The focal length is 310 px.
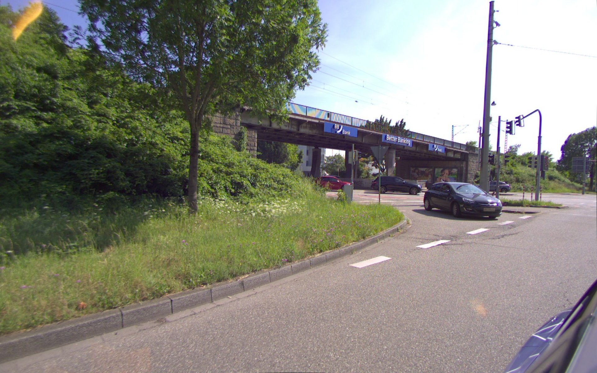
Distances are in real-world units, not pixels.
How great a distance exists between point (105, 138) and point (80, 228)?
16.1 feet

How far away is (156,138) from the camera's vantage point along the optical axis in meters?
12.2

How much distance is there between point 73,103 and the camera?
10947 mm

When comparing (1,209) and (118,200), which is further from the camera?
(118,200)

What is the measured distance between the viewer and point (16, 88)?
10.1m

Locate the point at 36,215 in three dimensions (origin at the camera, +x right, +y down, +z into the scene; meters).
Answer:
(-5.43, 0.66, 6.51)

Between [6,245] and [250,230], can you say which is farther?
[250,230]

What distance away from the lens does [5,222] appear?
5916 mm

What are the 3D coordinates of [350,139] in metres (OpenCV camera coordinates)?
(6.11, -4.58, 33.47)

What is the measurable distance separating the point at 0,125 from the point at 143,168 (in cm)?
463

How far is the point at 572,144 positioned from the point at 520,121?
56.3m

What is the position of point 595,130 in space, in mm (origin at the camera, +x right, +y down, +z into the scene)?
(60366, -10185, 61909)

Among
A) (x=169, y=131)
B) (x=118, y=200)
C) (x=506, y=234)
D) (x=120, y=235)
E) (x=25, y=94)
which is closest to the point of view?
(x=120, y=235)

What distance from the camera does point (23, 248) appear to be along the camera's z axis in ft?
15.9

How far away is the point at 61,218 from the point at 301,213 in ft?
20.2

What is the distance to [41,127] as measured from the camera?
31.2ft

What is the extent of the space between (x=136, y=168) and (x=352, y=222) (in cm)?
711

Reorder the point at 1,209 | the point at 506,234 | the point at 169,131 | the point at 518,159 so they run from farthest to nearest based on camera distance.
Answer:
the point at 518,159 → the point at 169,131 → the point at 506,234 → the point at 1,209

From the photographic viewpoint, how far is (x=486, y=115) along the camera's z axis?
20.6 meters

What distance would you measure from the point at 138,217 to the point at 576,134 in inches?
3335

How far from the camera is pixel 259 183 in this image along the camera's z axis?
1270 centimetres

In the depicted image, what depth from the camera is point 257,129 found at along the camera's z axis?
27611 mm
